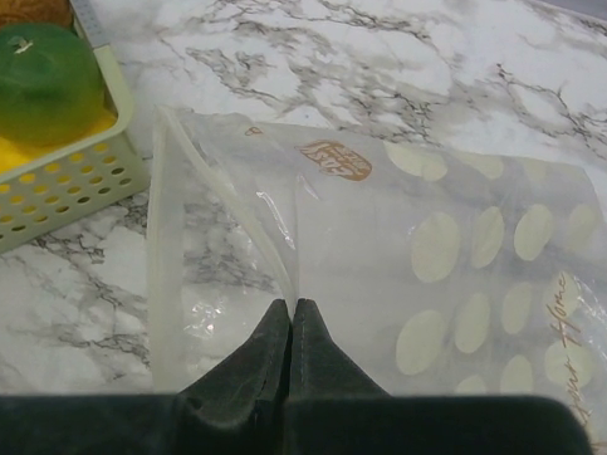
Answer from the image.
**Question:** Camera-to-zip-top bag at (x=464, y=257) range?
**Answer:** approximately 31.6 cm

**Question:** From where this photo was taken, how far away is the point at (x=138, y=312)?
**Answer:** approximately 32.9 cm

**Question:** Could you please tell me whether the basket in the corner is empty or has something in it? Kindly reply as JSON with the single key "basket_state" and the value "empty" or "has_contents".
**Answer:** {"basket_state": "has_contents"}

**Question:** The point at (x=392, y=350) vs the point at (x=142, y=102): is the first one nearer the camera? (Y/N)
**Answer:** Y

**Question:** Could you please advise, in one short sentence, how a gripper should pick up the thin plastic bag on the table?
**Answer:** Pinch a loose edge or fold of the plastic gently and lift it slowly.

**Question:** Which is nearer to the camera, would you say: the point at (x=326, y=16) or the point at (x=76, y=372)?
**Answer:** the point at (x=76, y=372)

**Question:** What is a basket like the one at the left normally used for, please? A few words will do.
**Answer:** Holding and carrying small items

